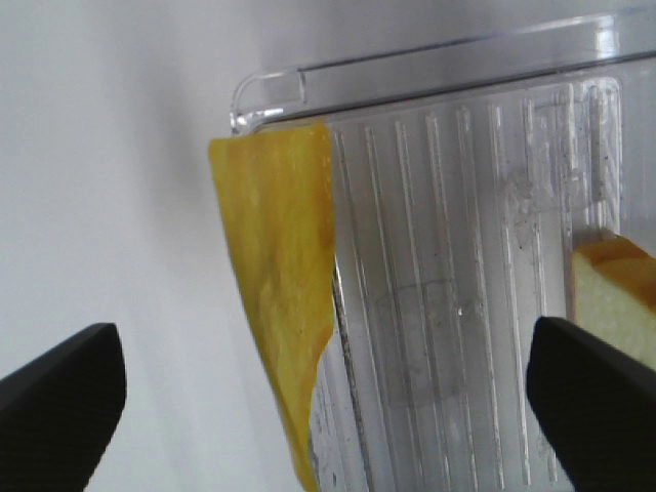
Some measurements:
Compared with point column 84, row 426, point column 115, row 221 is farther from the lens by 0.09 m.
The z-distance from the camera to point column 610, row 84 is 0.18 m.
The camera sees point column 92, row 44 at a depth of 0.18 m.
Point column 604, row 279 appears at a camera distance of 0.17 m.
